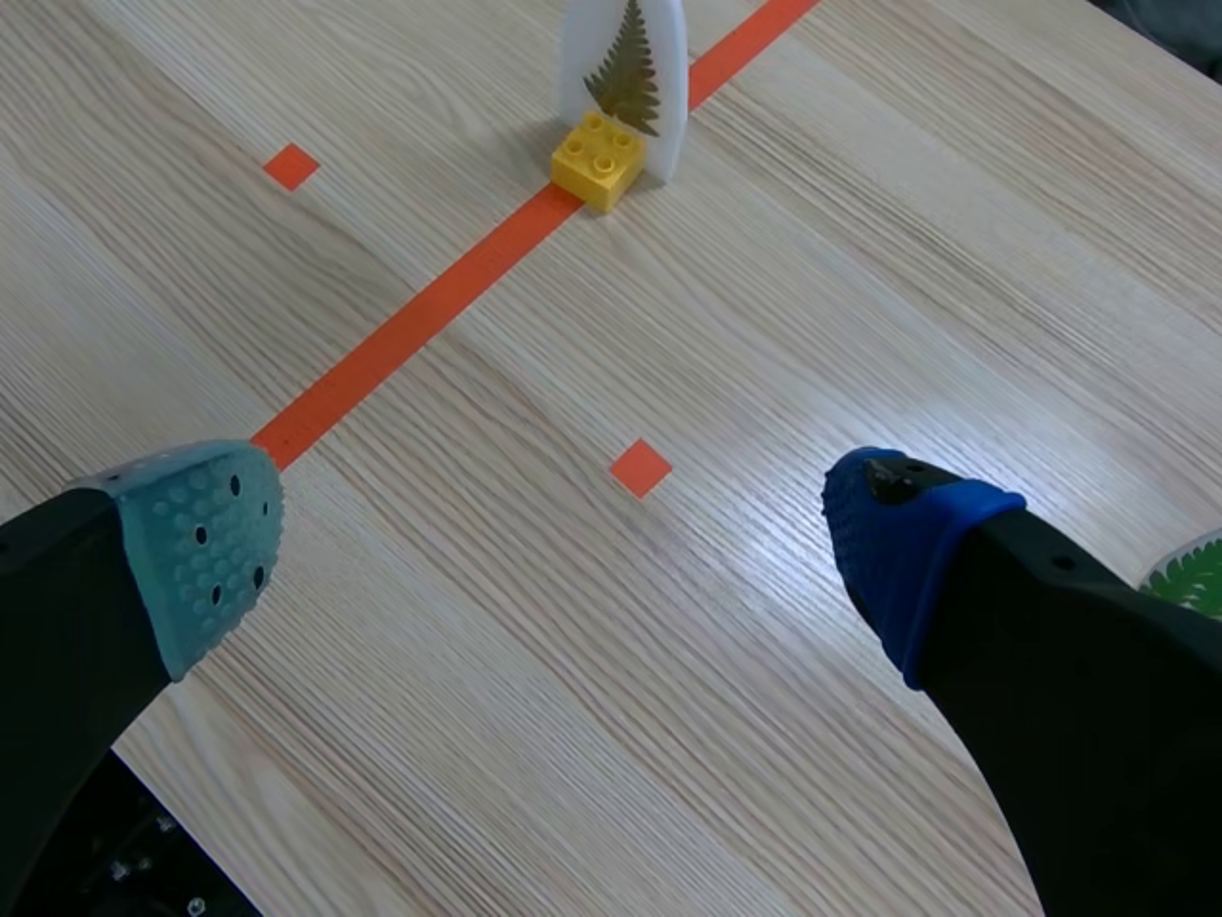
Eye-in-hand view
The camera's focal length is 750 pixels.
The true width of the yellow brick is 3.5 cm.
Relative to the camera, the small orange-red tape square at (638, 469) sits at a depth of 31.4 cm.
In camera coordinates, the yellow brick has a depth of 33.5 cm.
